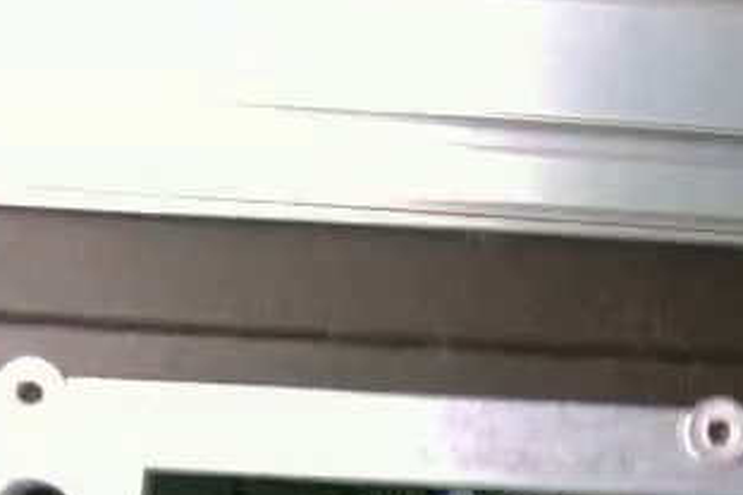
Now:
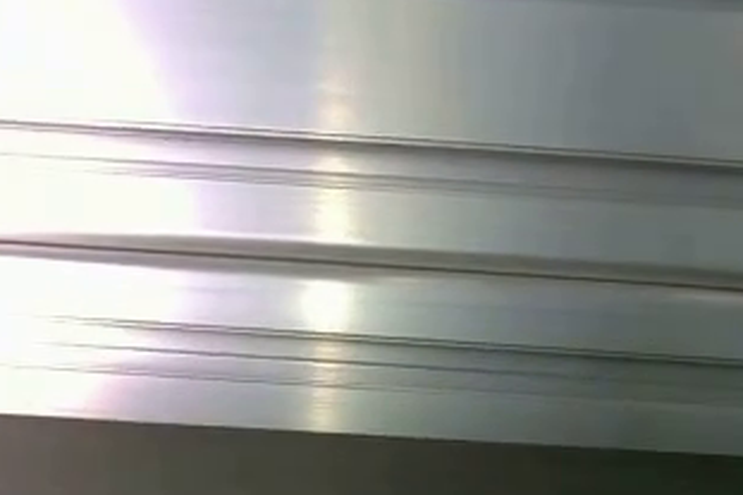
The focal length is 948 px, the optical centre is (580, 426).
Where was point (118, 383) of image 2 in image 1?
hidden
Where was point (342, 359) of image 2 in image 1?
hidden
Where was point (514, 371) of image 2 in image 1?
hidden
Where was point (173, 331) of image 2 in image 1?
hidden
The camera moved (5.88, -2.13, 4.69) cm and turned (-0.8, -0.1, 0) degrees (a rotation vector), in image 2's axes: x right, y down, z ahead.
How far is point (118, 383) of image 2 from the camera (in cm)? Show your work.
Match in image 1: hidden, so can't triangulate
Depth ≈ 20.8 cm
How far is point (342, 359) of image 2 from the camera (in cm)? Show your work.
Match in image 1: hidden, so can't triangulate
Depth ≈ 20.6 cm
